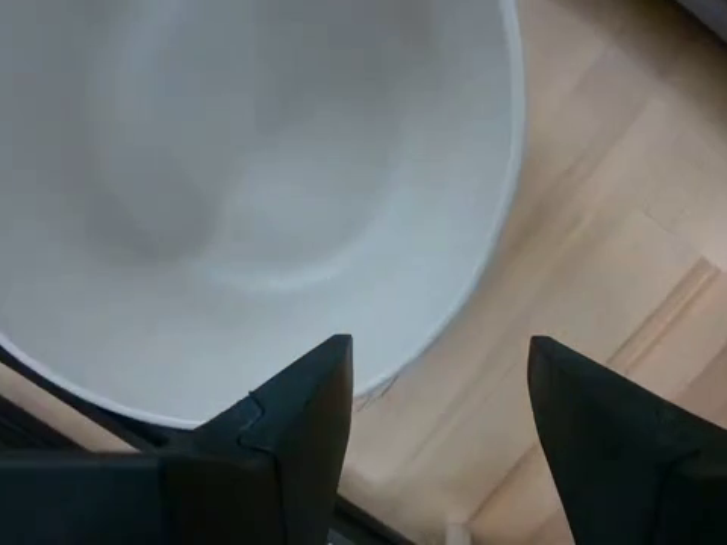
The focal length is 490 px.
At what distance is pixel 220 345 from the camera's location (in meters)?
0.17

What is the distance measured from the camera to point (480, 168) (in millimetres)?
129

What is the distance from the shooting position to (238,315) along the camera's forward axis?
189 millimetres

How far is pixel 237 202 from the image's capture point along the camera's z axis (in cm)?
19.5

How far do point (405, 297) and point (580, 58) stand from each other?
0.10 m

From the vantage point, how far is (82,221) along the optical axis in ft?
0.57

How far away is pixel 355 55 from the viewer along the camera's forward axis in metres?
0.17

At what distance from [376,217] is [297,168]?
0.114ft

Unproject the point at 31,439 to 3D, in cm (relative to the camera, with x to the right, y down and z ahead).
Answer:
(-14.7, 7.4, 22.7)

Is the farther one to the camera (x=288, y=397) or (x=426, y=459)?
(x=426, y=459)

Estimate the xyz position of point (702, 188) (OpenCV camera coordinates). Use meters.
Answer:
(0.122, -0.030, 0.166)

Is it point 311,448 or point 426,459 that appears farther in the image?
point 426,459

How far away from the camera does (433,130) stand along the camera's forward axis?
0.17m

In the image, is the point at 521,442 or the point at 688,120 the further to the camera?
the point at 521,442

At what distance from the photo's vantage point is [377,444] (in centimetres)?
21.1

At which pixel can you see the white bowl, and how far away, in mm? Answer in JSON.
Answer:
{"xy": [205, 199], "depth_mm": 196}

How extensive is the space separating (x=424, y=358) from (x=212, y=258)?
0.309 ft

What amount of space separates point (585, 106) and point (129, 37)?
161 millimetres
